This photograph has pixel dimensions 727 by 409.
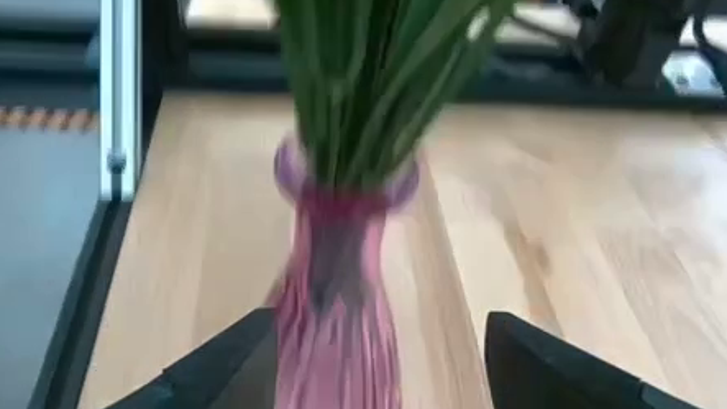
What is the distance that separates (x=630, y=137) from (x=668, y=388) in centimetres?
21.5

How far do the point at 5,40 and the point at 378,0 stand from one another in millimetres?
382

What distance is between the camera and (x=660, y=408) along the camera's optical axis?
0.067 metres

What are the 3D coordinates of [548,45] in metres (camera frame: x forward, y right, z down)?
(0.458, 0.153, -0.132)

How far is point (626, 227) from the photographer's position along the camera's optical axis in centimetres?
34.1

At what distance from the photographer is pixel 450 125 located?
15.56 inches

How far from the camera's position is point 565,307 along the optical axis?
287 millimetres

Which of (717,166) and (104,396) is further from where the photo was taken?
(717,166)

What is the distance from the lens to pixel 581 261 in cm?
31.4

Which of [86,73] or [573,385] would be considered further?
[86,73]

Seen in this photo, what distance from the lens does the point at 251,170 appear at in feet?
1.089

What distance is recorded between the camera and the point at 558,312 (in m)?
0.285

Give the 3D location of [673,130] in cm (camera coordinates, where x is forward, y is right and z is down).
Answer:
(43.1, 24.2, -5.7)

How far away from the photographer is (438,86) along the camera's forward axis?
11.1 cm

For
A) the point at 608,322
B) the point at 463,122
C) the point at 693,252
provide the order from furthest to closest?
the point at 463,122 → the point at 693,252 → the point at 608,322

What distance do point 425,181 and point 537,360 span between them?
0.267 metres

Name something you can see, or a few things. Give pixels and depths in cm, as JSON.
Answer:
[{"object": "pink vase", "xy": [333, 355], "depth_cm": 16.1}]

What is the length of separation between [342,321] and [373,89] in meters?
0.074
